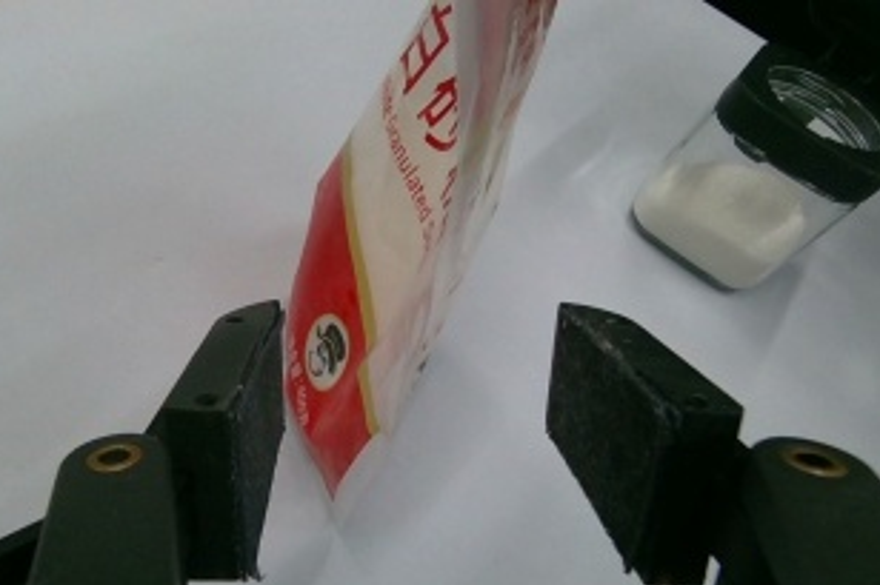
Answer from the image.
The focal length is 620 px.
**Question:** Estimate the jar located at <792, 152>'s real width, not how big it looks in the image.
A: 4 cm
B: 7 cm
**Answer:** B

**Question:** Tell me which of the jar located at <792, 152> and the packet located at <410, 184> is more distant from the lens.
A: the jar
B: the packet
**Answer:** A

